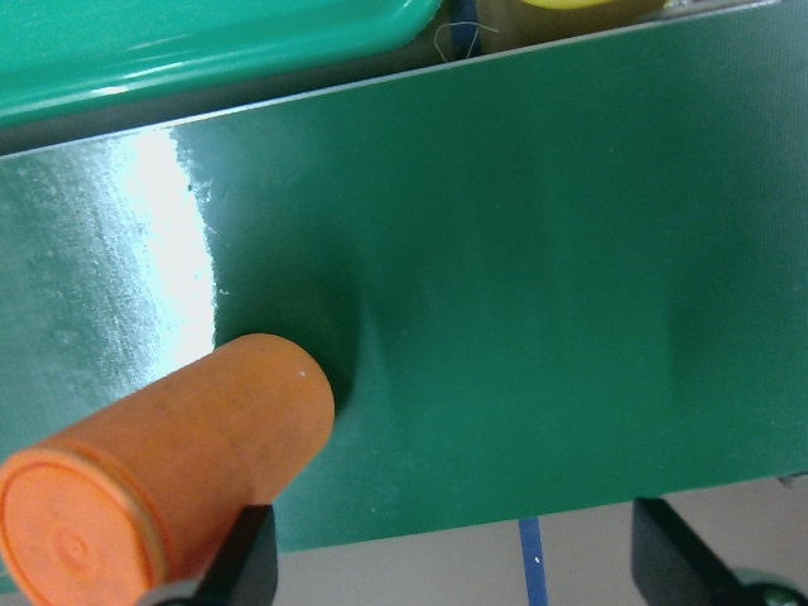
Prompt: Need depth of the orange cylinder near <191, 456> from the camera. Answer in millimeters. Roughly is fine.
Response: ~130 mm

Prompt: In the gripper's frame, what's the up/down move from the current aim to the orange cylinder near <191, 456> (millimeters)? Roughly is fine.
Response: up by 27 mm

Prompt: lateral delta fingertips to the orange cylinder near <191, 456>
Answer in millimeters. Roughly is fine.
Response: left by 59 mm

